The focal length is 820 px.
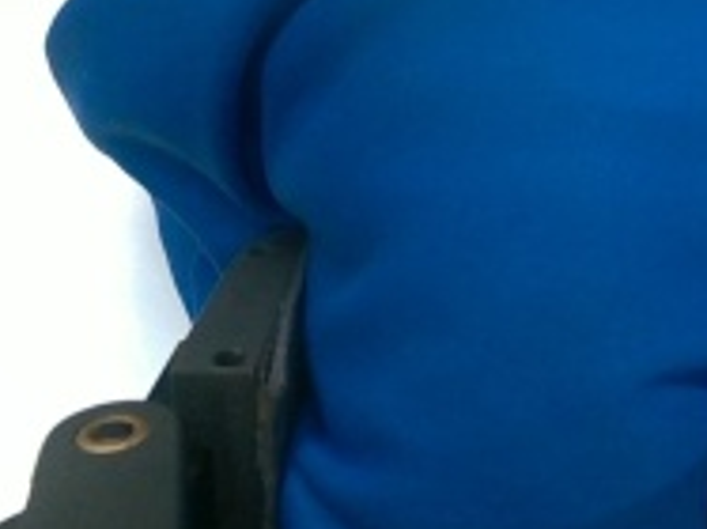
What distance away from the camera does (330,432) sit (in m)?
0.081

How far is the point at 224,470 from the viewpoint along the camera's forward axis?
2.98 inches

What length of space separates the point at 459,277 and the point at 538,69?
0.019 meters

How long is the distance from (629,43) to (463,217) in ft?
0.065

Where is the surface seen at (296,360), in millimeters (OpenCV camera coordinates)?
(-6, 10, 85)

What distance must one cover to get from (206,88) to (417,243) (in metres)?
0.032

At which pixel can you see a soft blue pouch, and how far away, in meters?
(587,221), 0.068 meters

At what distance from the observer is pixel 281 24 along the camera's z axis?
8.2 centimetres

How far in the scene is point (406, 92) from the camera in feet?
0.239

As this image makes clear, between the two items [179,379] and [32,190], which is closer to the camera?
[179,379]

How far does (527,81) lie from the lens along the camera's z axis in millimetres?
68

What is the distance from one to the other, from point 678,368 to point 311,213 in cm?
3.8

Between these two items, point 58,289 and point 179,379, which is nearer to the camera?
point 179,379

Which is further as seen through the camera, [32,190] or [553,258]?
[32,190]

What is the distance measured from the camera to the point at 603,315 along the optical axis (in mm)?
69

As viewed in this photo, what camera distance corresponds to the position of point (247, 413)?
7.4 centimetres

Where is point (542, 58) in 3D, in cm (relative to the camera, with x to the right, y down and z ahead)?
(1.6, -1.7, 6.7)

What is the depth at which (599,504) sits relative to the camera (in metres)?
0.072
